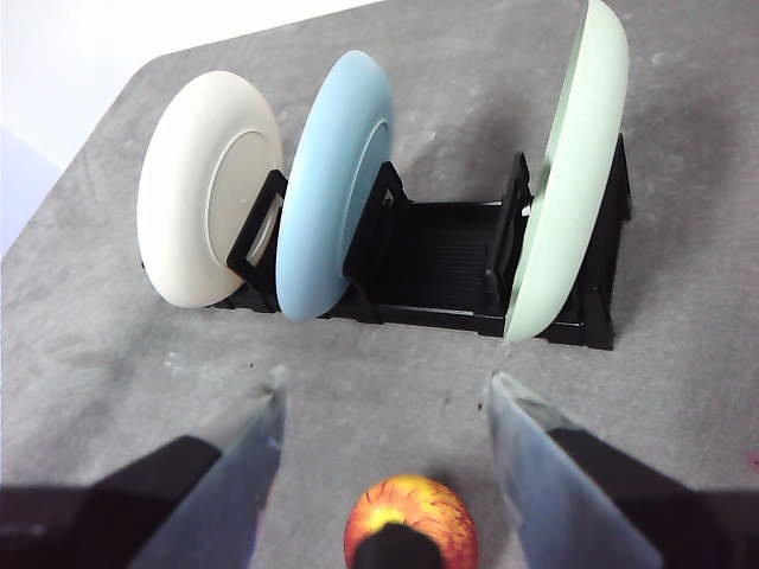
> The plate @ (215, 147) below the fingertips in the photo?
no
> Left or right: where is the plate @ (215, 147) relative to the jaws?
left
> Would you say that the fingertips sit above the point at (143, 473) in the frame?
yes
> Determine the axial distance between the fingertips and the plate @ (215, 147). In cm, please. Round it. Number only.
29
